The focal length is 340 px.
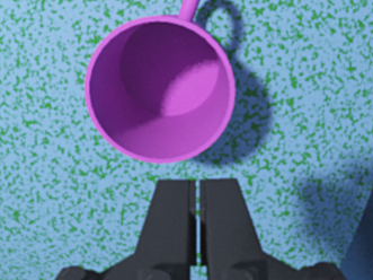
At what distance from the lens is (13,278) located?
0.394 metres

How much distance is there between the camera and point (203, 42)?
279 mm

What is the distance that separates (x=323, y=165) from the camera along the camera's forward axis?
32.4 cm

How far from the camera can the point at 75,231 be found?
35.8 centimetres

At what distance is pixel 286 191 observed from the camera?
1.097ft

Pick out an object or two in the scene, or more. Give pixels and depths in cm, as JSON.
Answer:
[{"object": "mug", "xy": [161, 85], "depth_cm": 29.3}]

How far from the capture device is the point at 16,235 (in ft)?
1.198

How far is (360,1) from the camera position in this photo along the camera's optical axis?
265 millimetres

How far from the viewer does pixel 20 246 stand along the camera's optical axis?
371 mm

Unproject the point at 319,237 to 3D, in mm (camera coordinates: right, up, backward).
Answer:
(148, -113, -357)
